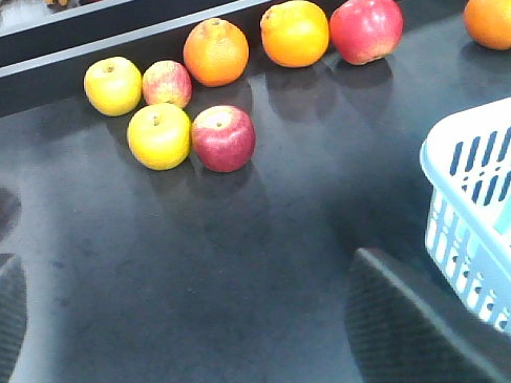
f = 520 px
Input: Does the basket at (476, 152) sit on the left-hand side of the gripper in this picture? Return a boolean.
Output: false
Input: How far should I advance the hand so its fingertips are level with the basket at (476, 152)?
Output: roughly 33.0 cm
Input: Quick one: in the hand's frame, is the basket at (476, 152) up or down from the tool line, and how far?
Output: 9.8 cm down
